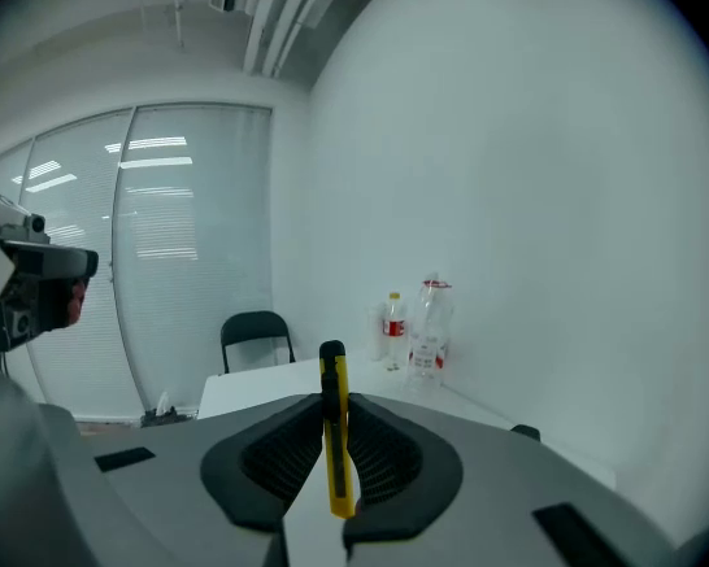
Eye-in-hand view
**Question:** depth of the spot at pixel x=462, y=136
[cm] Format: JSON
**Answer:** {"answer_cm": 38.2}

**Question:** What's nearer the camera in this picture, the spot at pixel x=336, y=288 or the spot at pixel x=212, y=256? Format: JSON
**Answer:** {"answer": "spot at pixel x=336, y=288"}

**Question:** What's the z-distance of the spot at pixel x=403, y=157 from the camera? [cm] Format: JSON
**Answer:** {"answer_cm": 55.2}

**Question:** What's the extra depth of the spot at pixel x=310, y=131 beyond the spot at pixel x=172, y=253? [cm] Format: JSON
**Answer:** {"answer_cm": 15.7}

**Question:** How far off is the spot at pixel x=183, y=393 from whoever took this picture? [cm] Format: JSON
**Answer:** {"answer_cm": 103.8}

